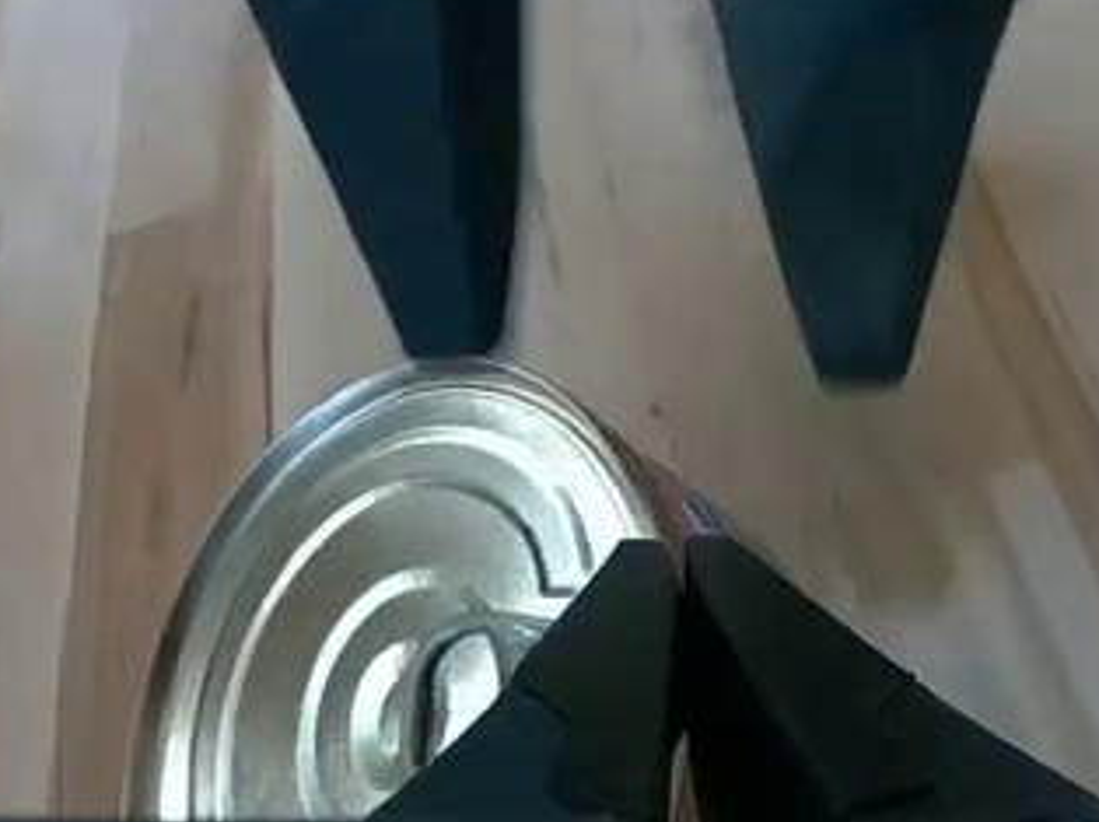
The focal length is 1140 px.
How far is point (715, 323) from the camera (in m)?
0.208
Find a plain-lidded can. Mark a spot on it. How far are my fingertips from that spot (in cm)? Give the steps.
Where the fingertips would meet: pixel (683, 596), depth ≈ 11.0 cm
Plain-lidded can: pixel (442, 498), depth ≈ 13.1 cm
Forward = object depth - fingertip depth = 13.1 - 11.0 = 2.1 cm
Right of the fingertips ≈ -2.6 cm
Down from the fingertips ≈ -0.8 cm
Total distance = sqrt(forward^2 + right^2 + down^2) = sqrt(2.1^2 + (-2.6)^2 + (-0.8)^2) = 3.4 cm
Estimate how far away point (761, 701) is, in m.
0.074
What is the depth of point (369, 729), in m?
0.127
